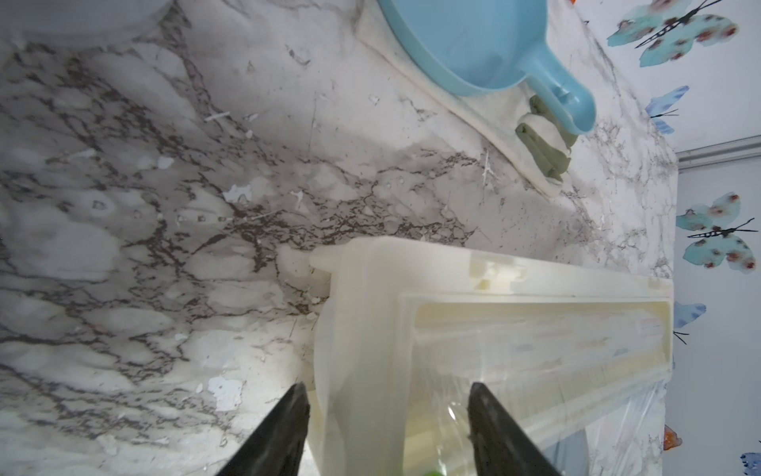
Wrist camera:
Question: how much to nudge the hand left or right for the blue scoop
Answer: 2.9 inches right

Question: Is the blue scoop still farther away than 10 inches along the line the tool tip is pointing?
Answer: no

